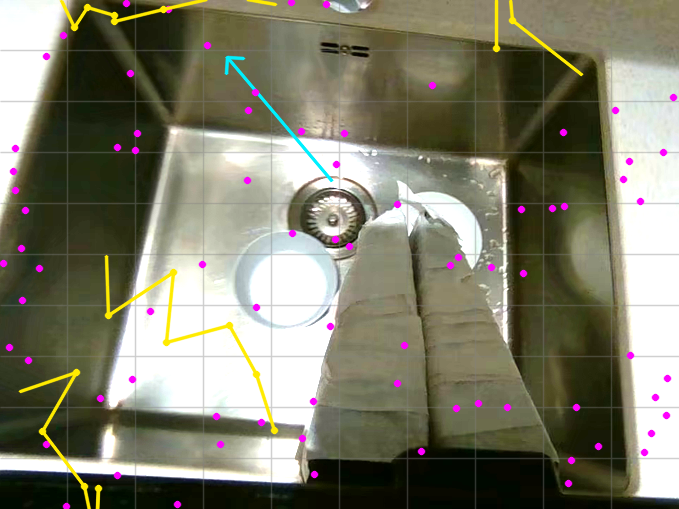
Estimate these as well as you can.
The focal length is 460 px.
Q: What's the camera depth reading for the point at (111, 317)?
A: Somewhere near 541 millimeters.
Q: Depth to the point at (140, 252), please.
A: I'd estimate 590 millimeters.
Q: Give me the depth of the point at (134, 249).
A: About 579 millimeters.
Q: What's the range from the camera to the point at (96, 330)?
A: 513 millimeters.
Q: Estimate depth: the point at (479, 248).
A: Maybe 589 millimeters.
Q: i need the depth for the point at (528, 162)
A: Somewhere near 570 millimeters.
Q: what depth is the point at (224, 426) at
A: Roughly 524 millimeters.
